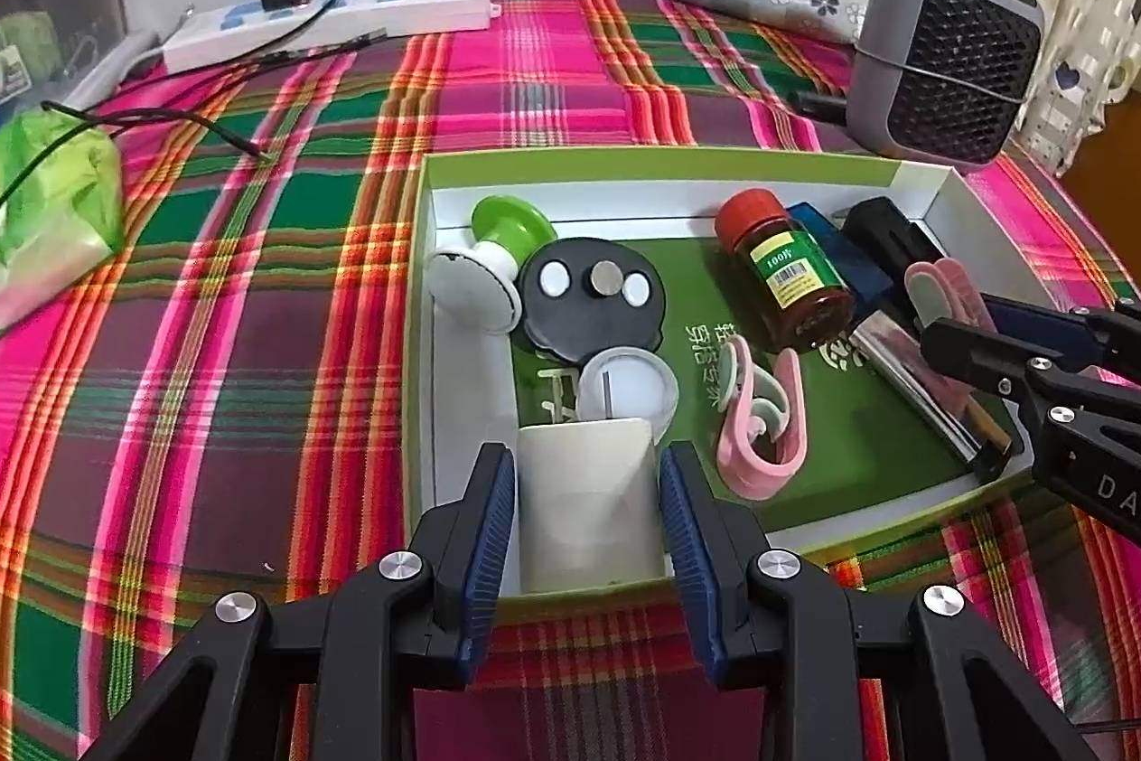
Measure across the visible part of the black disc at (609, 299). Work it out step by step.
Real size ~ 4.4 cm
Edges: (523, 307), (664, 295)
Size in the image = sqrt((664 - 523)**2 + (307 - 295)**2) = 142 px
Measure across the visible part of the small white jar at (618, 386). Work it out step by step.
Real size ~ 2.6 cm
Edges: (581, 375), (676, 405)
Size in the image = sqrt((676 - 581)**2 + (405 - 375)**2) = 100 px
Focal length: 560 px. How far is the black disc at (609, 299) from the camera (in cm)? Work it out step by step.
Depth = focal length * real size / size in the image = 560 * 4.4 / 142 = 17.4 cm
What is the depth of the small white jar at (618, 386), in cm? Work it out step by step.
Depth = focal length * real size / size in the image = 560 * 2.6 / 100 = 14.6 cm
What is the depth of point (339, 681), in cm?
5.3
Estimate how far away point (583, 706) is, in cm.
11.0
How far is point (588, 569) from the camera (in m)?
0.108
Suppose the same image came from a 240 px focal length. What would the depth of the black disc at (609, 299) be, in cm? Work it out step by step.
Depth = focal length * real size / size in the image = 240 * 4.4 / 142 = 7.4 cm
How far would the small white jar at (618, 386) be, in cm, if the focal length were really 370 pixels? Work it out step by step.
Depth = focal length * real size / size in the image = 370 * 2.6 / 100 = 9.6 cm
